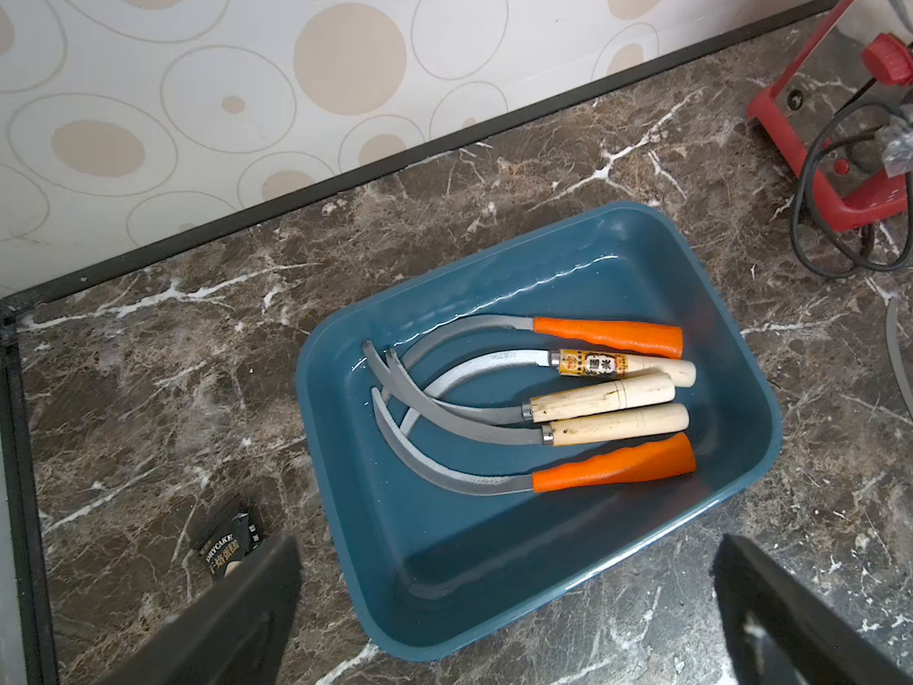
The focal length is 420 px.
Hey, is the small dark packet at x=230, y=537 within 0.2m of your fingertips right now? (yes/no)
No
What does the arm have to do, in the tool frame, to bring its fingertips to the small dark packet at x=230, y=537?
Left 0.223m / down 0.213m / forward 0.166m
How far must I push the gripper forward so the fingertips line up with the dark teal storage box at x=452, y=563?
Approximately 0.166m
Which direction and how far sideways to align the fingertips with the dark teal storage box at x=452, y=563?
Left 0.046m
